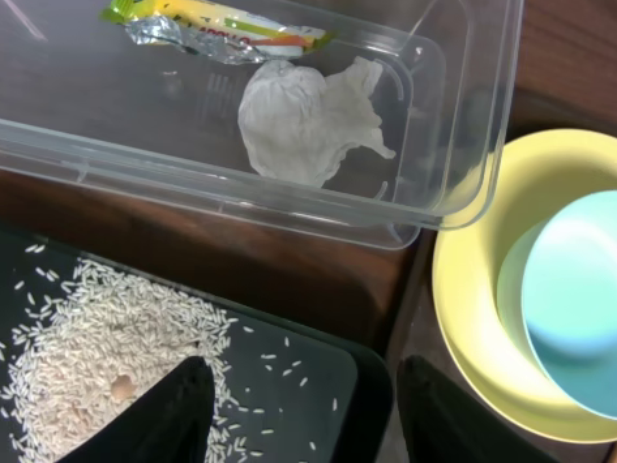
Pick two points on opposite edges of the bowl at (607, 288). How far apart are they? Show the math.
Real size ≈ 11.9 cm
Opposite edges: (606, 192), (606, 416)
Apparent size = 416 − 192 = 224 px
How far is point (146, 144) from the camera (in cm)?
25.9
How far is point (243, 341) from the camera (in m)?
0.25
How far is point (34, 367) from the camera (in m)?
0.24
